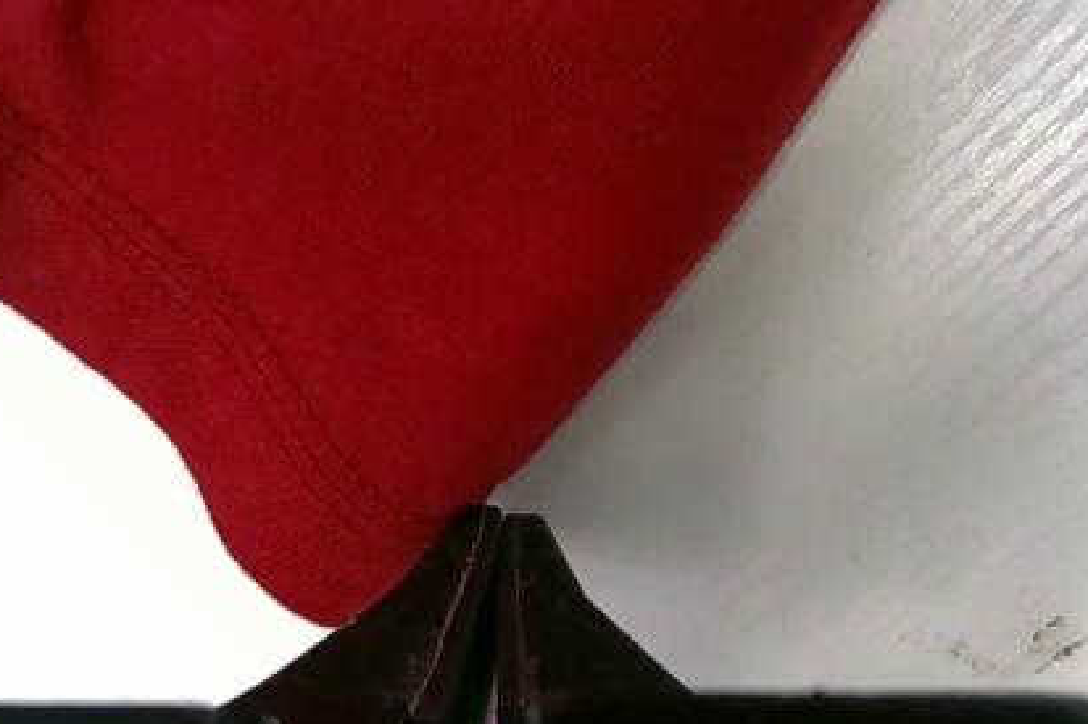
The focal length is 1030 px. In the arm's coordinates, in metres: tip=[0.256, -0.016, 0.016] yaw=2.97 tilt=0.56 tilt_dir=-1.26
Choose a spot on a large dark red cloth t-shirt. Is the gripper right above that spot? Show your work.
Large dark red cloth t-shirt: at (335, 96)
Spot straight below the gripper: (513, 516)
Error right in the picture: about -0.017 m
Error up in the picture: about 0.061 m
Picture right, in the arm's axes = (cos(yaw), sin(yaw)) = (cos(2.97), sin(2.97)) = (-0.985, 0.171)
Picture up, in the arm's axes = (-sin(yaw), cos(yaw)) = (-0.171, -0.985)
Move = error right * picture right + error up * picture up = -0.017 * (-0.985, 0.171) + 0.061 * (-0.171, -0.985) = (0.006, -0.063) m
Goal = tip + move = (0.256, -0.016) + (0.006, -0.063) = (0.262, -0.079) m
Distance to move = sqrt(0.006^2 + (-0.063)^2) = 0.063 m
Lined up (within 0.02 m)? 0.063 >= 0.02, so no
